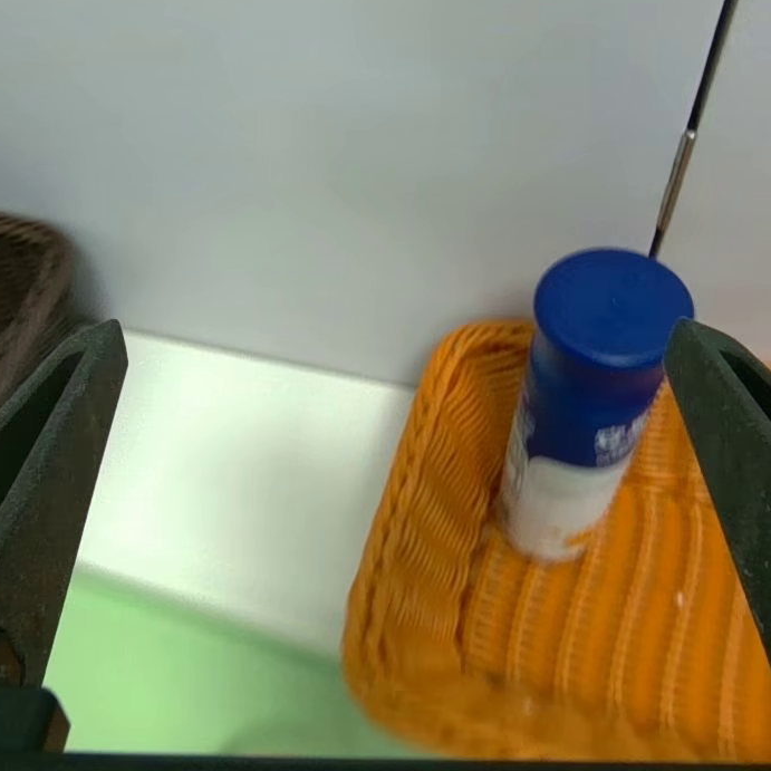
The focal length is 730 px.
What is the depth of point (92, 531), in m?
0.426
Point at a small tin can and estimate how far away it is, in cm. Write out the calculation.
Pixel: (609, 300)
Opposite edges: (525, 378), (642, 429)
Apparent size = sqrt((642 - 525)**2 + (429 - 378)**2) = 128 px
True size ~ 4.6 cm
Depth = focal length * true size / apparent size = 730 * 4.6 / 128 = 26.2 cm
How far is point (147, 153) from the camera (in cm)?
36.3
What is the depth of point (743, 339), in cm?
33.6
